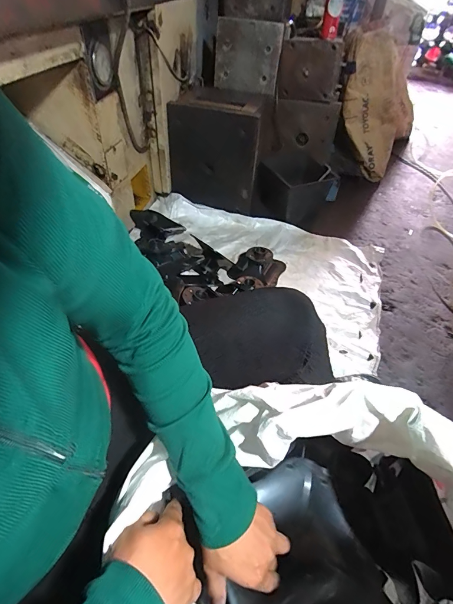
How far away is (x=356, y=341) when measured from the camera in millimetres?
1047

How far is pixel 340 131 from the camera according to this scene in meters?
1.811

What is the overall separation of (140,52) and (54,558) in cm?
136.2

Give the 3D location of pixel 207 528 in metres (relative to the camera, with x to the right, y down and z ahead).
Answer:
(-0.019, 0.233, 0.346)

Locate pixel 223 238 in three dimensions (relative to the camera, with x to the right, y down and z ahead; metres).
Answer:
(-0.014, -0.271, 1.421)

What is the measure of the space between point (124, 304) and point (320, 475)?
0.367 m

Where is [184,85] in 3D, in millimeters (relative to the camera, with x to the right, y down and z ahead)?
(-171, -875, 1360)

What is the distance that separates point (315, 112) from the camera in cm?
153.4

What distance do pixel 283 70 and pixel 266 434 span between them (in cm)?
164.4

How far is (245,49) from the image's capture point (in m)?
1.305

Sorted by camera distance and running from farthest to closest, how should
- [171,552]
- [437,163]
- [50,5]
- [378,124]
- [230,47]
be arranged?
[437,163] > [378,124] > [230,47] > [50,5] > [171,552]

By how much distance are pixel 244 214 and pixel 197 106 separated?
443mm

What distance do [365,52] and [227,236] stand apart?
117.3 centimetres

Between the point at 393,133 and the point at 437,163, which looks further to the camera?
the point at 437,163

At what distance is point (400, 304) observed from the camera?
1173 millimetres

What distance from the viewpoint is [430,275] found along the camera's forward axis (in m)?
1.302

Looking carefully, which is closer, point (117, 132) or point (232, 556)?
point (232, 556)

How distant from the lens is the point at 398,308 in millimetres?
1166

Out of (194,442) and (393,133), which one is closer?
(194,442)

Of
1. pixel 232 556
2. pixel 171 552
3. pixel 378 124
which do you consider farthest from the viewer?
pixel 378 124

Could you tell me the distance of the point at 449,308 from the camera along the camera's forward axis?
1187 mm

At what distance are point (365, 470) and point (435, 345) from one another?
2.091ft

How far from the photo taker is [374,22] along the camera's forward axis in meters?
2.183
